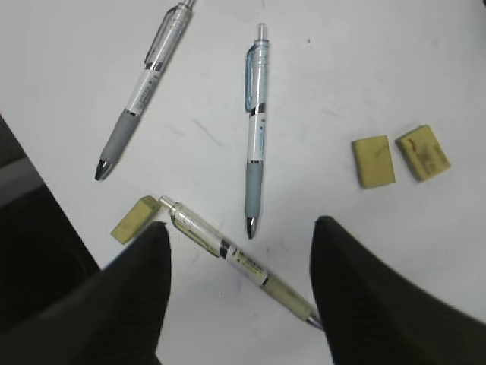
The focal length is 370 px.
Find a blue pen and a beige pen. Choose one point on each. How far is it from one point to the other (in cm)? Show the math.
Blue pen: pixel (257, 128), depth ≈ 25.5 cm
Beige pen: pixel (235, 258), depth ≈ 26.1 cm
Offset in the image plane ≈ 9.1 cm
Depth offset = 26.1 - 25.5 = 0.6 cm
Distance = √(offset in the image plane² + depth offset²) = √(9.1² + 0.6²) = 9.1 cm
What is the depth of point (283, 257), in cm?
26.9
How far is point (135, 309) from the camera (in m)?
0.087
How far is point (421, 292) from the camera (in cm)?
7.9
